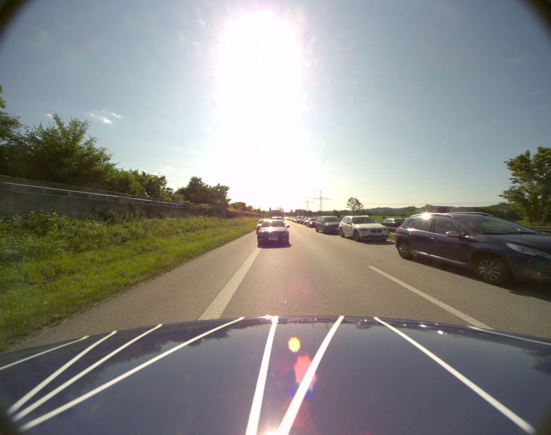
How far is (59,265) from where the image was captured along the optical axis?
232 inches

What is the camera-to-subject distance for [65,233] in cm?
705

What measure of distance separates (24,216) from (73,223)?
4.81 feet

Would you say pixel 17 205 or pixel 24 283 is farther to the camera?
pixel 17 205

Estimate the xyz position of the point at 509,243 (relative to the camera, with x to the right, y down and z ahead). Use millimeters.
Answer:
(4853, 501, 4024)

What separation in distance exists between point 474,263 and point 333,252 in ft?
16.2

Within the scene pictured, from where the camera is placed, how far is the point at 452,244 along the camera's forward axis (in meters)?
4.84

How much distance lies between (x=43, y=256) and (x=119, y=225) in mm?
4221

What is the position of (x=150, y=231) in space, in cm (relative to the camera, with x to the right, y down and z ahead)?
(-717, 69, 1104)

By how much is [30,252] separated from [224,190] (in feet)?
90.6

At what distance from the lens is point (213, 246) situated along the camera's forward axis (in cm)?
1199

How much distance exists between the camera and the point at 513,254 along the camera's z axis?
3.74 metres

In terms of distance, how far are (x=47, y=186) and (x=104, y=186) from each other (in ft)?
11.9

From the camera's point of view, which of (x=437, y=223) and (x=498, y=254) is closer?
(x=498, y=254)

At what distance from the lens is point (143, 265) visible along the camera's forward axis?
680 centimetres

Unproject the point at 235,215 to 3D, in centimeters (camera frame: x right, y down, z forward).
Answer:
(-797, -79, 3708)

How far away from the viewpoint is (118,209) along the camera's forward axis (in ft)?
34.4

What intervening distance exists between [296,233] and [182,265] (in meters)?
13.2

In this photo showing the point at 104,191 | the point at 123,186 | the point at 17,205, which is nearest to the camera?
the point at 17,205

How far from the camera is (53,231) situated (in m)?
6.65

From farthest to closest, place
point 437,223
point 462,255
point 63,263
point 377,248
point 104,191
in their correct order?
1. point 104,191
2. point 377,248
3. point 63,263
4. point 437,223
5. point 462,255

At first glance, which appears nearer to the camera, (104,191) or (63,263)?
(63,263)

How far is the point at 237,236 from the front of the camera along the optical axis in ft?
55.4
